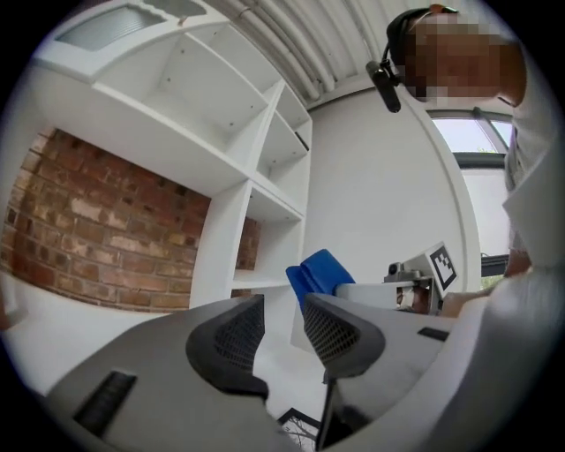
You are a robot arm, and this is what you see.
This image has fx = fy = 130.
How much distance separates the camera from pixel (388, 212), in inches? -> approximately 23.9 inches
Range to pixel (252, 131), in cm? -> approximately 37.4 centimeters
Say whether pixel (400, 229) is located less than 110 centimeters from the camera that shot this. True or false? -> true
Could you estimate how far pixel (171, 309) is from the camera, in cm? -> approximately 36.4 centimeters
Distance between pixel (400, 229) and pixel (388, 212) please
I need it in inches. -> approximately 4.3 inches
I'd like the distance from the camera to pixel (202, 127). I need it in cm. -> approximately 41.4 centimeters
